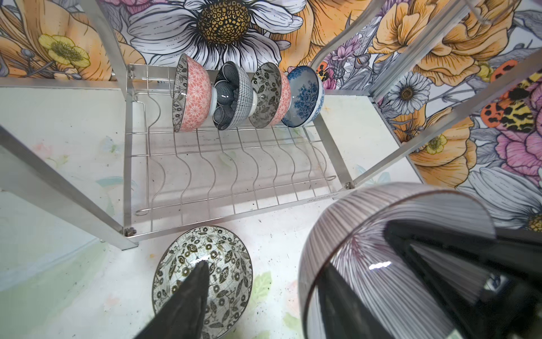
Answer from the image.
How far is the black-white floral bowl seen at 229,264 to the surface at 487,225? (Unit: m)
roughly 0.27 m
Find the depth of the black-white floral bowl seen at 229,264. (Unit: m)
0.28 m or so.
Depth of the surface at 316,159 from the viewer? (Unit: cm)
45 cm from the camera.
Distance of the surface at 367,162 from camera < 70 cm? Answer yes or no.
Yes
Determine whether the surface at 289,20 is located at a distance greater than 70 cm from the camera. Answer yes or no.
No
